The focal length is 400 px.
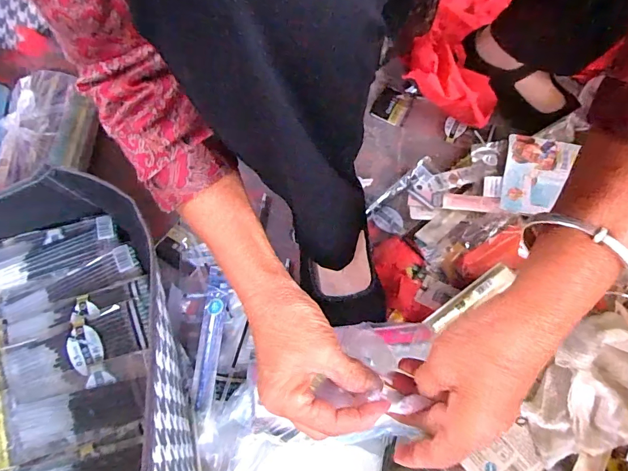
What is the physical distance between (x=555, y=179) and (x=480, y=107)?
13.7 cm

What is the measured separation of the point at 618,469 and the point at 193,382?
1.350 ft

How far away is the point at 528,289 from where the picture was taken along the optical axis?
21.3 centimetres

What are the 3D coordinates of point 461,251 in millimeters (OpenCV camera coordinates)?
(172, 18, 461)

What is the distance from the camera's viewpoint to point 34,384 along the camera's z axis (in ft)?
1.18

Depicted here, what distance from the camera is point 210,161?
27.4 cm

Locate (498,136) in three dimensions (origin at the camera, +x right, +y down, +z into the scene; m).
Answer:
(0.268, -0.144, 0.574)

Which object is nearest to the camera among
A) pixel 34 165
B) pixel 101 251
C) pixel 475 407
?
pixel 475 407

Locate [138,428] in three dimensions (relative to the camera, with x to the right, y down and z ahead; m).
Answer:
(-0.157, 0.173, 0.354)

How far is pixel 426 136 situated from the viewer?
1.841 ft

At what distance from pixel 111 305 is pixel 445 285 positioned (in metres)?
0.35

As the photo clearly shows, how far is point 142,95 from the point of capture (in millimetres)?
256

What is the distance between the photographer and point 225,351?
0.43m

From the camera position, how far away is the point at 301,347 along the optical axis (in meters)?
0.25

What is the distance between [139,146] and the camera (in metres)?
0.26

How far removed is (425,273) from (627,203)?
287mm

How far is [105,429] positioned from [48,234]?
213mm

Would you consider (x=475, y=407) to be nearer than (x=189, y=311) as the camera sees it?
Yes

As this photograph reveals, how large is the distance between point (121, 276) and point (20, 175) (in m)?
0.19

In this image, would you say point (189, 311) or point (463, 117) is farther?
point (463, 117)

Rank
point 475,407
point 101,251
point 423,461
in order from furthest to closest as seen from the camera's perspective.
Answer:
point 101,251 > point 423,461 > point 475,407

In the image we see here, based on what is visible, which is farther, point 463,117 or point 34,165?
point 463,117

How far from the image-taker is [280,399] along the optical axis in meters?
0.25
